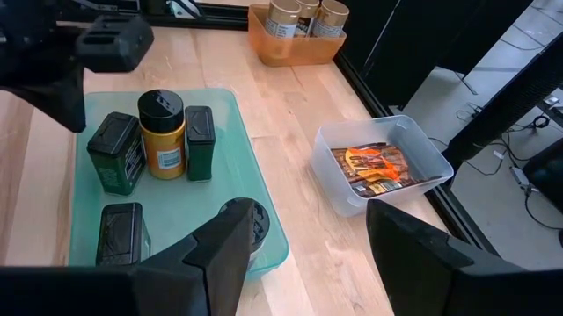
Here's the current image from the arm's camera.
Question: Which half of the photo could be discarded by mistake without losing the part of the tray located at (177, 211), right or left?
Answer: right

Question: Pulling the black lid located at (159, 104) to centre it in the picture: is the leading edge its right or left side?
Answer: right

